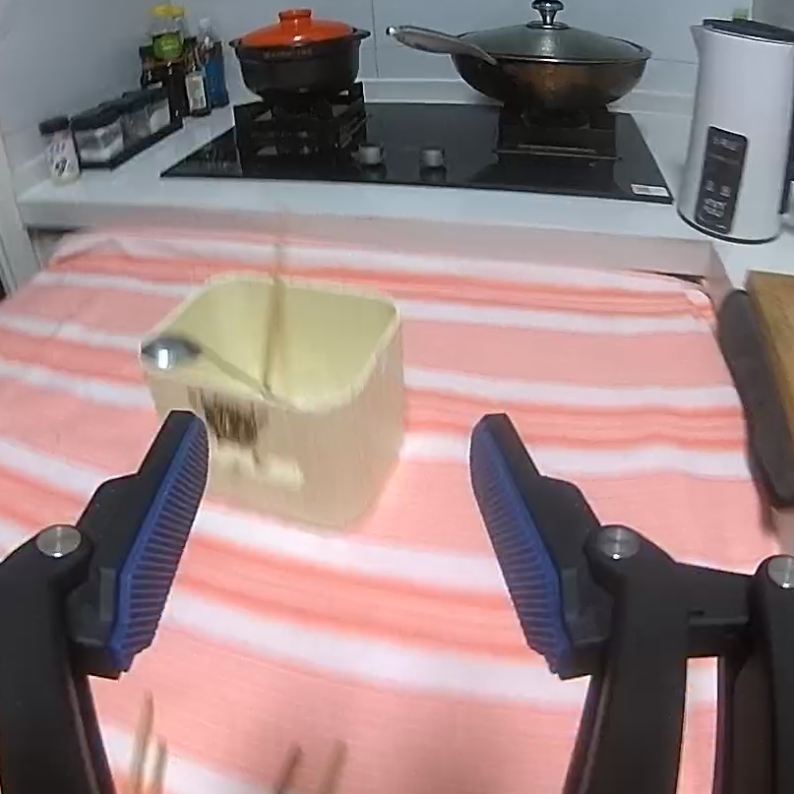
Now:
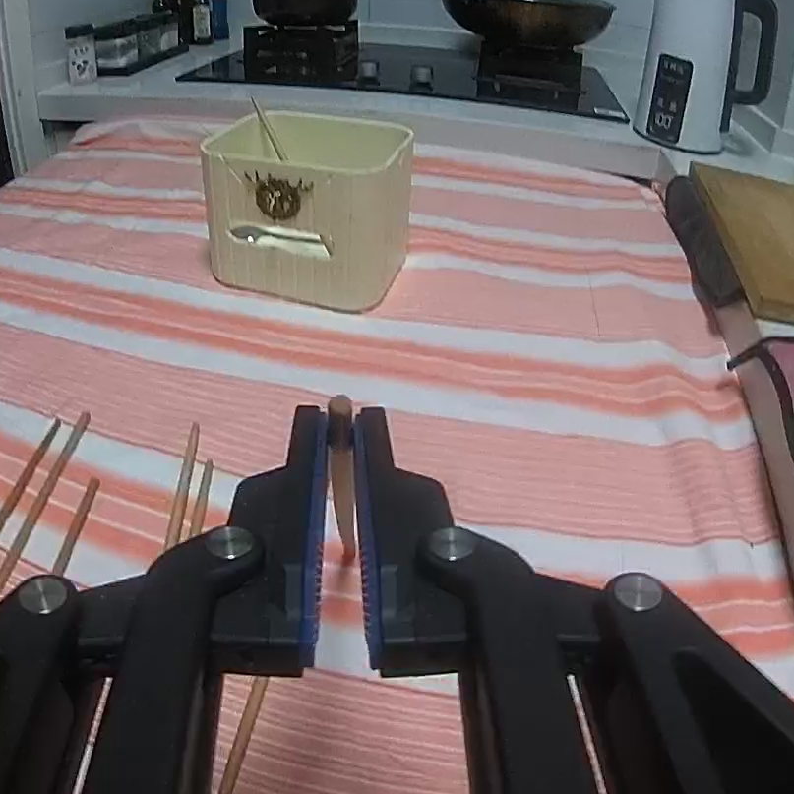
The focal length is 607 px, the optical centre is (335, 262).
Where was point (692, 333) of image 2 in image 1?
[740, 529]
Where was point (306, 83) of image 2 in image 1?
[303, 172]
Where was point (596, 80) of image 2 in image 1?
[634, 140]
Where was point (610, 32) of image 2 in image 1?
[648, 77]
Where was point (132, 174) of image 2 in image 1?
[107, 311]
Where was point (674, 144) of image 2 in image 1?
[726, 233]
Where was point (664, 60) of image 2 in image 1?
[713, 134]
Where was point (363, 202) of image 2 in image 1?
[331, 433]
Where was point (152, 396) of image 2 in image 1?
hidden
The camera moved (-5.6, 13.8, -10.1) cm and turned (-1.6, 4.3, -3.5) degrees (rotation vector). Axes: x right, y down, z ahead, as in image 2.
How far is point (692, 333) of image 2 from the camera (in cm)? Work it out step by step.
Same point in image 1: (740, 529)
Lens distortion: too large to triangulate
Depth ≈ 45.5 cm
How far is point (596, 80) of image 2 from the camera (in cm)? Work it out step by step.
Same point in image 1: (634, 140)
Lens distortion: too large to triangulate
Depth ≈ 105.9 cm
